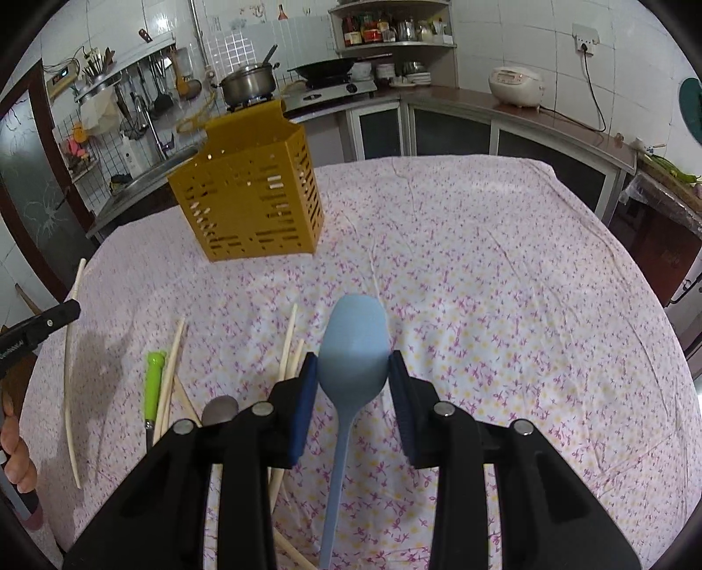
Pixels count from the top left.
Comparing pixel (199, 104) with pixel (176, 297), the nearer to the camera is pixel (176, 297).
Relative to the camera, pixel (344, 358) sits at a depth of 11.6 cm.
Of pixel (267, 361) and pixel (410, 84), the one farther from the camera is pixel (410, 84).
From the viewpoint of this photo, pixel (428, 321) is 21.7 cm away.
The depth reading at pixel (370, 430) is 16.6 cm.
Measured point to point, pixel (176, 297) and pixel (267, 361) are 17.1 cm apart.
